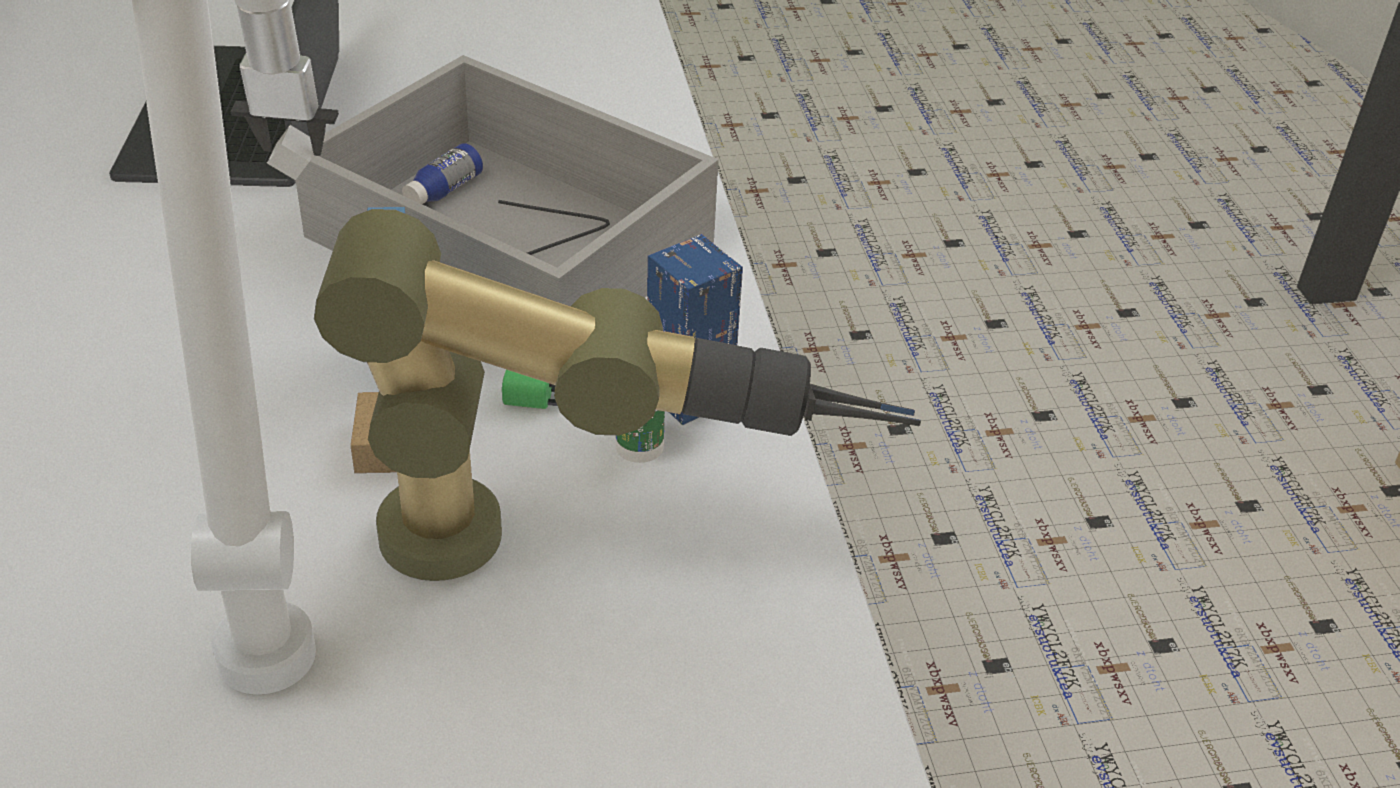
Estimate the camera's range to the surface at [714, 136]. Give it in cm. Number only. 355
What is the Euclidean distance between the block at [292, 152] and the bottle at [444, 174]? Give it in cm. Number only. 40
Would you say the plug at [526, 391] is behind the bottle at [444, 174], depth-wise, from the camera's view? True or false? false
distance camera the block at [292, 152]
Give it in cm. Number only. 156
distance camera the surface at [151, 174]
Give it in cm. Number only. 197
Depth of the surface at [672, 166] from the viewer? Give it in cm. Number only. 188
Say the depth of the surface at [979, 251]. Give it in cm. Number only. 325
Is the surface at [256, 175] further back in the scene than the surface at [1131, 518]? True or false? false
